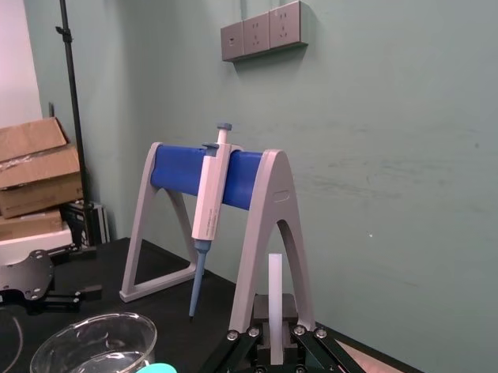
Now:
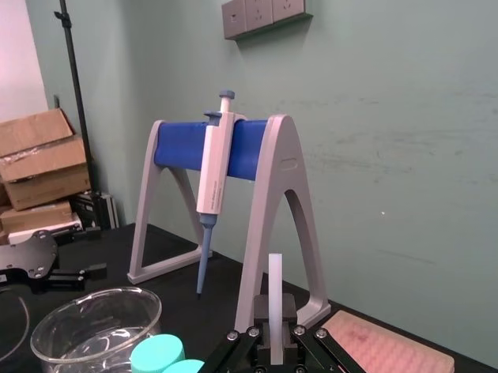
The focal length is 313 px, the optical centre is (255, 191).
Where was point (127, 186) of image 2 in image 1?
[119, 197]
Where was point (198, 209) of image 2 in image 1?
[194, 235]
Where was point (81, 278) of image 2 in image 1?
[76, 300]
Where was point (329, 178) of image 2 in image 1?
[319, 200]
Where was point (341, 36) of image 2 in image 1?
[334, 66]
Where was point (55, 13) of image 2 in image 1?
[57, 28]
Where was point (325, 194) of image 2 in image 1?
[315, 214]
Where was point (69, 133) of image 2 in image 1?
[63, 142]
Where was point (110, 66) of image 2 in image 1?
[107, 79]
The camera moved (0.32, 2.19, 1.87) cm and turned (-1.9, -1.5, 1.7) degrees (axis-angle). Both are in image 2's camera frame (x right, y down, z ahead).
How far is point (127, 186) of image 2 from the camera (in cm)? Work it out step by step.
Same point in image 1: (119, 197)
Lens distortion: small
Corrected for the turn = (119, 197) rotated by (1.9, 1.5, -1.7) degrees = (129, 190)
Shift in y = 190 - 186 = 4 px, too small to triangulate
Estimated depth ≈ 152.5 cm
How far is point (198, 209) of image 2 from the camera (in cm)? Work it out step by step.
Same point in image 1: (194, 235)
Lens distortion: small
Corrected for the turn = (194, 235) rotated by (1.9, 1.5, -1.7) degrees = (204, 226)
Shift in y = 226 - 209 = 17 px
Pixels from centre = 226 - 191 = 35 px
Depth = (focal length × move down - pixels from centre × move ahead) / shift = (313 × 2.19 - 35 × 1.87) / 17 = (685.47 - 65.45) / 17 = 620.02 / 17 = 36.5 cm
